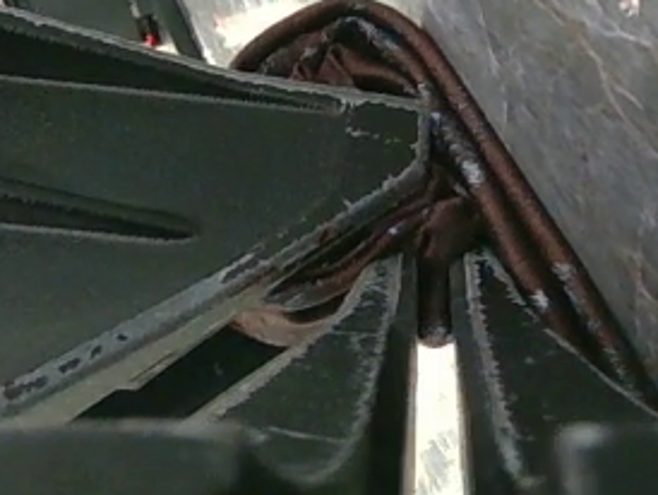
Query: How much distance separates the camera from point [92, 335]? I need it in cm. A rough figure will do.
Result: 12
Query: How far into the scene is point [500, 140], counting from the camera? I need it in cm. A rough figure will do.
Result: 13
Query: is point [294, 426] nearer to camera compared to point [6, 37]
Result: yes
